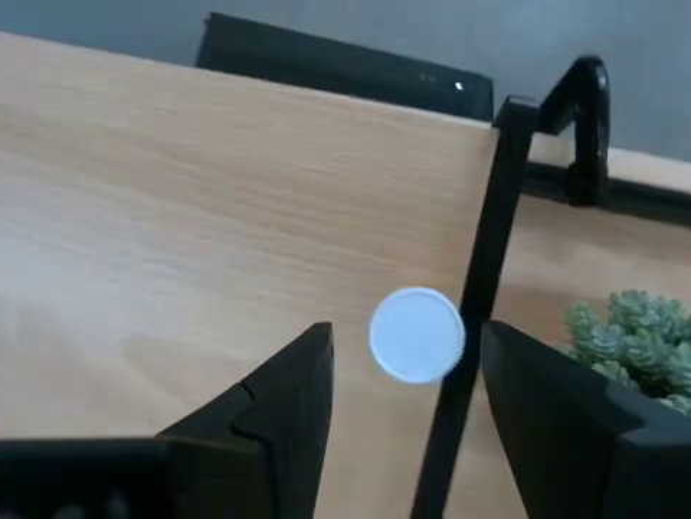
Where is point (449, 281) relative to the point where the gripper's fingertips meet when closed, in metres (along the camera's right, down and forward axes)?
(0.025, -0.010, 0.077)

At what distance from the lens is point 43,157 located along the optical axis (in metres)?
0.21

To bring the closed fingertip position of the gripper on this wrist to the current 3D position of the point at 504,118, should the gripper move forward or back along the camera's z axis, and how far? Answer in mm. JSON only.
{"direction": "forward", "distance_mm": 45}

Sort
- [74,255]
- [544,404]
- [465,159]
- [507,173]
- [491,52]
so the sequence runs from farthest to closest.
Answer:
[491,52] → [74,255] → [465,159] → [507,173] → [544,404]

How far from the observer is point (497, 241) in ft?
0.49

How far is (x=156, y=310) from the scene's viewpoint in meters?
0.20

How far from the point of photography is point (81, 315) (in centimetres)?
20.8

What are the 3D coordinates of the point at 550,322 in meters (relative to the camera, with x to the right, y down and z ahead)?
(0.142, 0.043, 0.315)

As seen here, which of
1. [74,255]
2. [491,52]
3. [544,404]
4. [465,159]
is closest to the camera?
[544,404]

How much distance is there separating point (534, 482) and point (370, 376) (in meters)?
0.11

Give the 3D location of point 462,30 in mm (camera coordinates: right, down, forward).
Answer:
(270, -524, 1055)

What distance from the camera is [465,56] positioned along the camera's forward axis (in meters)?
1.05

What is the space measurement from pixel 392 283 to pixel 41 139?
166mm

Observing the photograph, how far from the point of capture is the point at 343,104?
0.19 m

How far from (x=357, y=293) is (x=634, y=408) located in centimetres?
13.3

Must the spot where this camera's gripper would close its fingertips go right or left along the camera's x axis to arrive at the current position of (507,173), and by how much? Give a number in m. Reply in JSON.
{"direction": "right", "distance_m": 0.036}

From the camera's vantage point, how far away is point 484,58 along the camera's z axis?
3.441 feet

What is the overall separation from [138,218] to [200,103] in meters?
0.06

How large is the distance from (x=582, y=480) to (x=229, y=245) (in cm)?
16.2

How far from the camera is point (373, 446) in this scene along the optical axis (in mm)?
189

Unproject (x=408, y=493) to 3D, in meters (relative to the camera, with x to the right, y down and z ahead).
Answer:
(0.025, 0.094, 0.187)

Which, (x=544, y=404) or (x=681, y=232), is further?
(x=681, y=232)

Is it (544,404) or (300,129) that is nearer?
(544,404)

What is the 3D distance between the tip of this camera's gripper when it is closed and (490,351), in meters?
0.02

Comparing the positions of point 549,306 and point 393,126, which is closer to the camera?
point 393,126

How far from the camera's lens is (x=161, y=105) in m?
0.20

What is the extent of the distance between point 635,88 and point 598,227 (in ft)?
3.15
